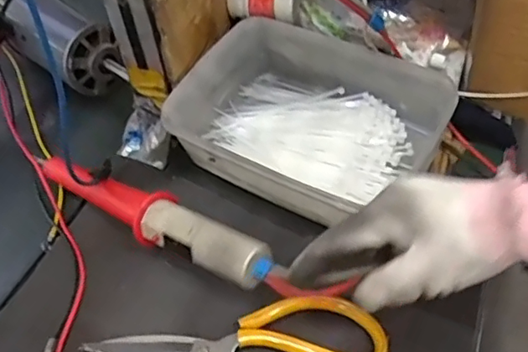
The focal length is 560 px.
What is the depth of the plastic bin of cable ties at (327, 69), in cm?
49.3
